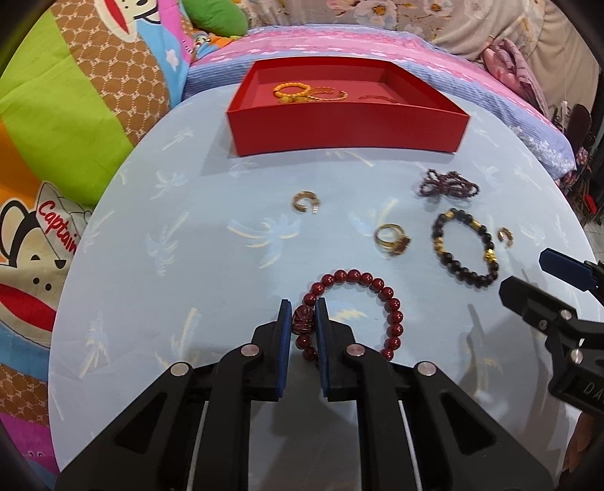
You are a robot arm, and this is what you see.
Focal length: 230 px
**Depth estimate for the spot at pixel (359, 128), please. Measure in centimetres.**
18.6

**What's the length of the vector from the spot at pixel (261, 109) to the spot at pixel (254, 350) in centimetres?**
17.3

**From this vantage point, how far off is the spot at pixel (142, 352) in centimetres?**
11.0

